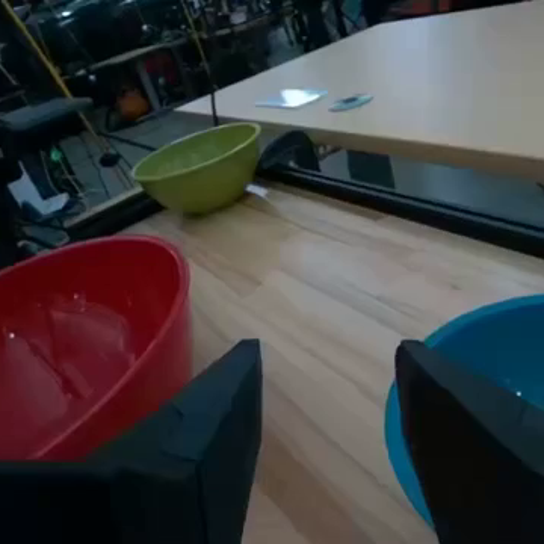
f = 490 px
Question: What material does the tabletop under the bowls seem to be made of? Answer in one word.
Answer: Wood

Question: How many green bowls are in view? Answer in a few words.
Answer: One green bowl

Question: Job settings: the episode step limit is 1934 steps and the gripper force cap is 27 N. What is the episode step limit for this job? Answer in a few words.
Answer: 1934 steps

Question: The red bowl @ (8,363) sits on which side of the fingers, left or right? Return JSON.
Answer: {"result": "left"}

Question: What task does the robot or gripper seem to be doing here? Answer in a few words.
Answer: Handling or sorting bowls

